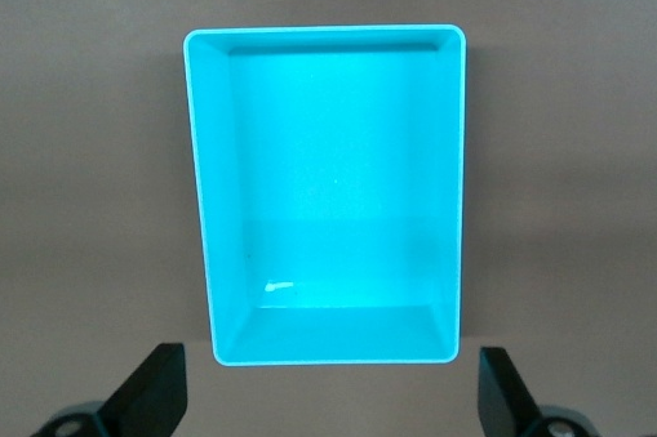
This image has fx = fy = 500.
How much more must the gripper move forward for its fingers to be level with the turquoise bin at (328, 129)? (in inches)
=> 14.7in
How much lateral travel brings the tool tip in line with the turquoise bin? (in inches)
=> 1.1in to the left
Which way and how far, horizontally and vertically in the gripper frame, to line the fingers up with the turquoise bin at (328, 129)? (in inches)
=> 1.1in to the left, then 2.6in up
